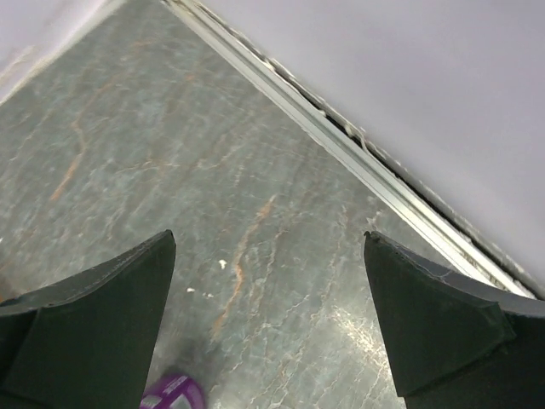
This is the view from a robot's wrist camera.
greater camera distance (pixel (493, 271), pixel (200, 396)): pixel (493, 271)
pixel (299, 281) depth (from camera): 37 cm
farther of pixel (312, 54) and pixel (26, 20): pixel (26, 20)
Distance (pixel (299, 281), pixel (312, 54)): 25 cm
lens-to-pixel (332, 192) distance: 39 cm
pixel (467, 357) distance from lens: 7 cm
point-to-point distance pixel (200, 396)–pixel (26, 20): 52 cm
